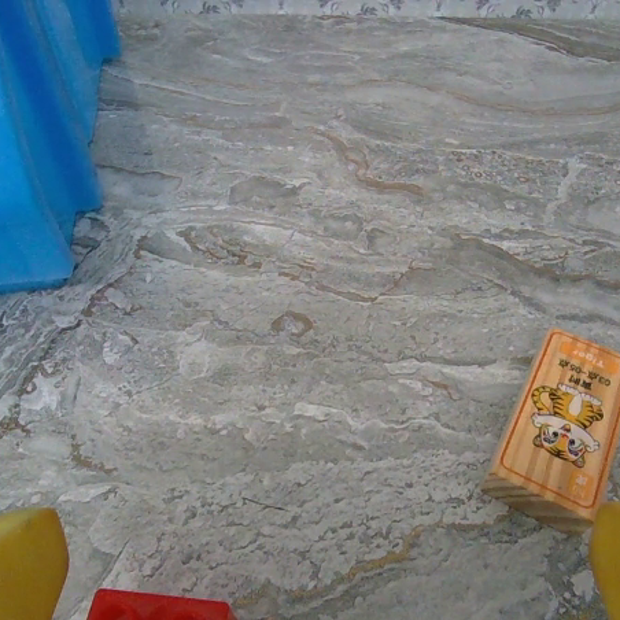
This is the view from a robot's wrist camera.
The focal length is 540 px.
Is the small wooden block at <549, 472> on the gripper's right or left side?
right
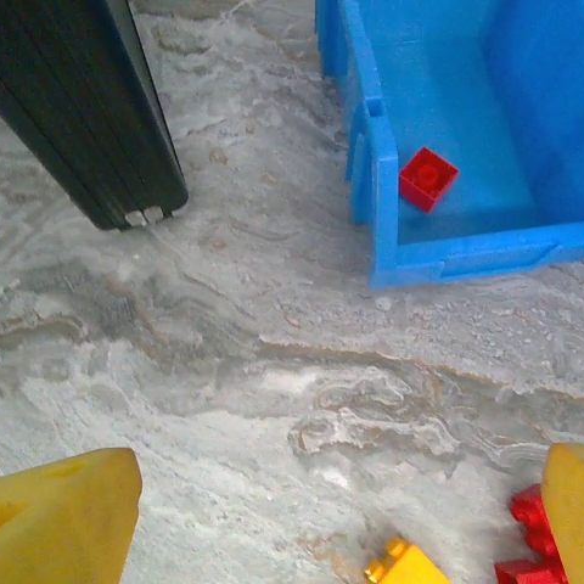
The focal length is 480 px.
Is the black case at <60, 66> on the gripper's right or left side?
left
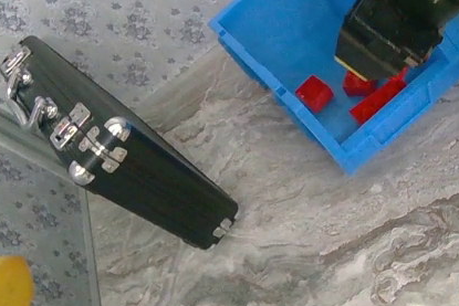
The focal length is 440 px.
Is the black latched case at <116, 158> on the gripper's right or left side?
left
